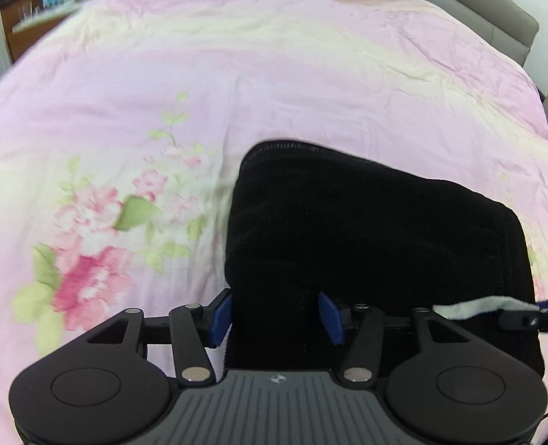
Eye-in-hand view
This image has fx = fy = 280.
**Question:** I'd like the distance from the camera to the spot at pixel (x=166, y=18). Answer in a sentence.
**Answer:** The distance between the lens and the spot at pixel (x=166, y=18) is 0.460 m.

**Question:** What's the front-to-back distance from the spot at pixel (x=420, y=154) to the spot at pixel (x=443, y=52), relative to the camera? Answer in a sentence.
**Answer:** The depth gap between the spot at pixel (x=420, y=154) and the farther spot at pixel (x=443, y=52) is 0.290 m.

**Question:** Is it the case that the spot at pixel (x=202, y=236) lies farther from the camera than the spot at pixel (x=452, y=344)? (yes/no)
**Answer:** Yes

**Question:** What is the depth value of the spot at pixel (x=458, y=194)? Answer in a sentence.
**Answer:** The z-distance from the camera to the spot at pixel (x=458, y=194) is 0.213 m.

